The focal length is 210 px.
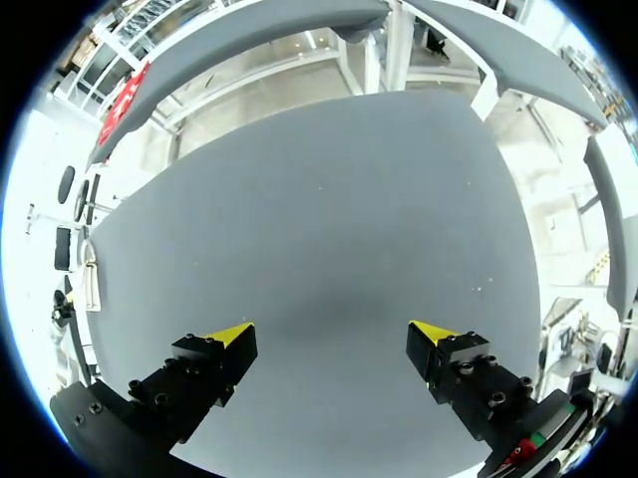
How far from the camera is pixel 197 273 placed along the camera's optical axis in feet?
0.827

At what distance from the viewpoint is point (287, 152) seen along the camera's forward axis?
25.8 centimetres

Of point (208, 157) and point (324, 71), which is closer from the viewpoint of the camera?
point (208, 157)

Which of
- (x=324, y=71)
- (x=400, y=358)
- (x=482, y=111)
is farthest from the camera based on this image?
(x=324, y=71)

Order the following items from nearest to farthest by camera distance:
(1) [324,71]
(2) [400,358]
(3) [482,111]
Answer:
(2) [400,358] → (3) [482,111] → (1) [324,71]

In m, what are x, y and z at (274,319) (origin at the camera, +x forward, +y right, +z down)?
(0.230, -0.065, 0.084)

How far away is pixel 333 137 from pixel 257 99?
1460 millimetres

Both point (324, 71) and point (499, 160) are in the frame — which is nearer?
point (499, 160)

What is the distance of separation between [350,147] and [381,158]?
0.137 ft

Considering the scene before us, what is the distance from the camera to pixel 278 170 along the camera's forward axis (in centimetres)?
25.6

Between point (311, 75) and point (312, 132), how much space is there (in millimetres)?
1472

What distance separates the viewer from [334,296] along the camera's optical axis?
225mm

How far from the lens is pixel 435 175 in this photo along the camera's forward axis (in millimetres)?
229

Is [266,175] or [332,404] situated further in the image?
[266,175]

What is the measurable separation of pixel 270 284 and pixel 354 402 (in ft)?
0.585

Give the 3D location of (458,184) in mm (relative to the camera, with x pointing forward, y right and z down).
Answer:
(223, 161, -78)

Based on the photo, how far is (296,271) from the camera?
0.769 feet

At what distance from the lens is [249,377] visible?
0.731 ft

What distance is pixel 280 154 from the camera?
10.20 inches

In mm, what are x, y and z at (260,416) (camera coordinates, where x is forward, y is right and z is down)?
(212, -98, 239)

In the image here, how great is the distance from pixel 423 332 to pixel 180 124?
2.204 metres

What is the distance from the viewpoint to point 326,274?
0.230 metres

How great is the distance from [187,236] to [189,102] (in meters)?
1.849
